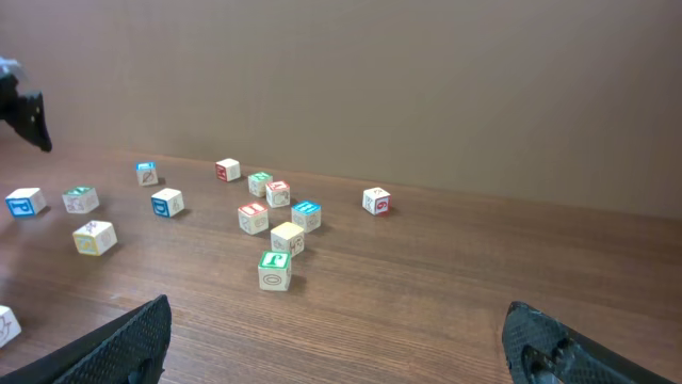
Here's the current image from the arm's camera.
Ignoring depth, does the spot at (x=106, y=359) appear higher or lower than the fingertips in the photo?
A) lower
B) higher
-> A) lower
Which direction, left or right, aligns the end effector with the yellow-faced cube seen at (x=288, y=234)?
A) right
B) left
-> B) left
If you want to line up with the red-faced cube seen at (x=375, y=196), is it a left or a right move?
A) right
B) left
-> A) right
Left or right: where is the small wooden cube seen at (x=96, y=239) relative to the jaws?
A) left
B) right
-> A) left
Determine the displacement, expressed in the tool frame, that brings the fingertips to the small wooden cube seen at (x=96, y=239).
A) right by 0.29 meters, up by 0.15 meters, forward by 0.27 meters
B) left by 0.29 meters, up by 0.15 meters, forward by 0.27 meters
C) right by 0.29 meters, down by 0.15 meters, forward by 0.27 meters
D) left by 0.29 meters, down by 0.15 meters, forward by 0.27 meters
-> D) left by 0.29 meters, down by 0.15 meters, forward by 0.27 meters
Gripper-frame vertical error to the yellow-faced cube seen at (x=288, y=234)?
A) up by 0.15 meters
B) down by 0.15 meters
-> B) down by 0.15 meters
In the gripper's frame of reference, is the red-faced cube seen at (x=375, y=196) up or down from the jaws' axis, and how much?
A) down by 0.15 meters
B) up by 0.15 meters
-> A) down by 0.15 meters
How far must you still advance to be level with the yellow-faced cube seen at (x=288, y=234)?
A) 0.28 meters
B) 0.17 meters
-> A) 0.28 meters
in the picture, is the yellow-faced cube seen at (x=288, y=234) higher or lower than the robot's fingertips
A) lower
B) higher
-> B) higher
